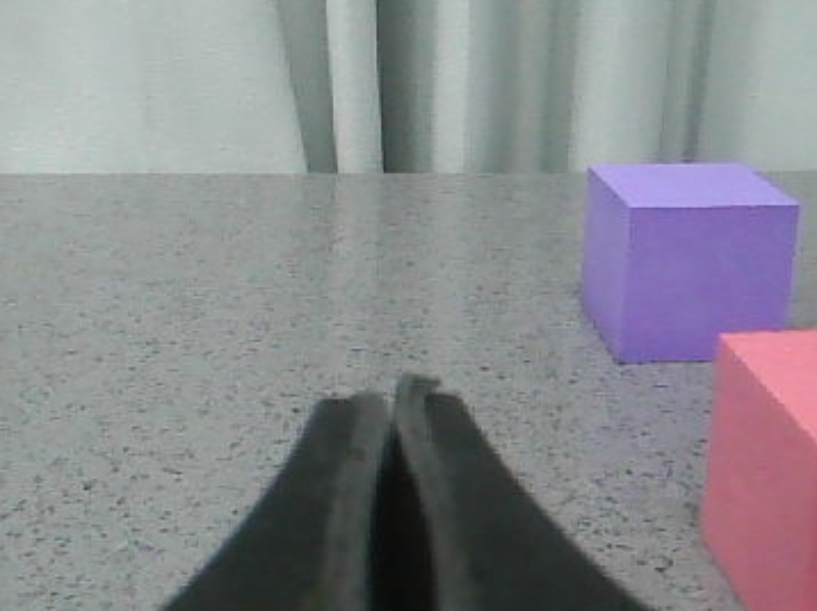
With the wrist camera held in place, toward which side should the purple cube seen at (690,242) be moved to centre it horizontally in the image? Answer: left
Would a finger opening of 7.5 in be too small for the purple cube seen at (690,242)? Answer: Nope
